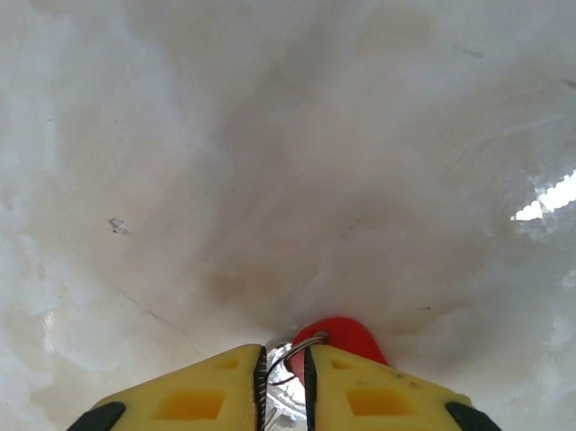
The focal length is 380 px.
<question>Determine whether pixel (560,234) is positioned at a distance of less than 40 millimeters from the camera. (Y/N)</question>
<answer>N</answer>
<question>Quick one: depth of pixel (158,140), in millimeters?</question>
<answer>91 millimeters</answer>
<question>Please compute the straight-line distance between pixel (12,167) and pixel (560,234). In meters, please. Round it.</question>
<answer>0.14 meters</answer>
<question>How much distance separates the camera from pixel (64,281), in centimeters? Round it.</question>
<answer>11 centimeters</answer>
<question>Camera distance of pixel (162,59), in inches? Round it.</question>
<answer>3 inches</answer>
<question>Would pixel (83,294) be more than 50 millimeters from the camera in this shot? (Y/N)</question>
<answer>Y</answer>
